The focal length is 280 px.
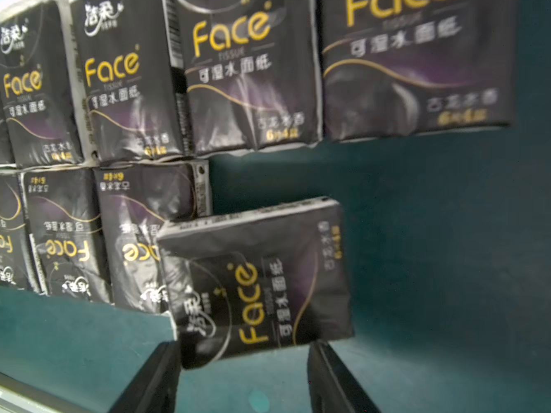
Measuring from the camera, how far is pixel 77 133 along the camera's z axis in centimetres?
10.8

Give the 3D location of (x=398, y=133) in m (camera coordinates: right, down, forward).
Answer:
(0.035, -0.020, 0.088)

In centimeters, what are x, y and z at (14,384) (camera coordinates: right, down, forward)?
(-20.0, 12.8, 18.4)

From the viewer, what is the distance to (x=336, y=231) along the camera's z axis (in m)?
0.093

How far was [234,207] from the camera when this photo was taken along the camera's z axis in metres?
0.123

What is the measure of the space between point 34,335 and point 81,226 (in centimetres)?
12.1

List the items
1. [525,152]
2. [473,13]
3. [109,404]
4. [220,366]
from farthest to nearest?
[109,404], [220,366], [525,152], [473,13]

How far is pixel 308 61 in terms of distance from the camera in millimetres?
88

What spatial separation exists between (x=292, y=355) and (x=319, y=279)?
57mm

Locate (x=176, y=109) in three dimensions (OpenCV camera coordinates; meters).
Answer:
(-0.037, -0.033, 0.098)

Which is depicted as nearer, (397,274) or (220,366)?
(397,274)

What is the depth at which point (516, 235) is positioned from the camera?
0.349ft

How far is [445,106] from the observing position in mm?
84

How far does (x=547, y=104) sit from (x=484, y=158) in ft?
0.067

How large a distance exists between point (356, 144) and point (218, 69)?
0.184ft

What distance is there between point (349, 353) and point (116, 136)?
12.8 cm

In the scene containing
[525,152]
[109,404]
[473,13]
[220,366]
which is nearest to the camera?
[473,13]

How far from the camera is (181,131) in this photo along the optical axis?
0.326ft

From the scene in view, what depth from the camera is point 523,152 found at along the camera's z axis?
0.102 metres

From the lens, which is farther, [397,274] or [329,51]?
[397,274]

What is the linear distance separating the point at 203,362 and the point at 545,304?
115mm

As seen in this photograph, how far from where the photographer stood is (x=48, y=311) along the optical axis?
0.531 feet

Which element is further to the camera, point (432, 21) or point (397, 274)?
point (397, 274)
